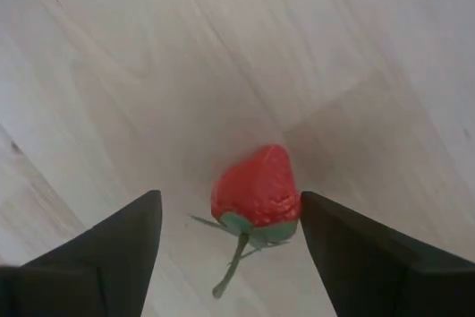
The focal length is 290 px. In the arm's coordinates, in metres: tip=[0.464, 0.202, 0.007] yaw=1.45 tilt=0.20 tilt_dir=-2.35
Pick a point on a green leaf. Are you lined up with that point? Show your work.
Green leaf: pixel (275, 233)
Spot straight below the gripper: (238, 204)
Error right in the image ≈ 0.014 m
Error up in the image ≈ -0.004 m
Image right, in the arm's axes = (cos(yaw), sin(yaw)) = (cos(1.45), sin(1.45)) = (0.121, 0.993)
Image up, in the arm's axes = (-sin(yaw), cos(yaw)) = (-0.993, 0.121)
Move = error right · image right + error up · image up = 0.014 · (0.121, 0.993) + (-0.004) · (-0.993, 0.121) = (0.006, 0.013) m
Goal = tip + move = (0.464, 0.202) + (0.006, 0.013) = (0.470, 0.215) m
Distance to move = √(0.006² + 0.013²) = 0.014 m
Lined up (within 0.02 m)? 0.014 < 0.02, so yes
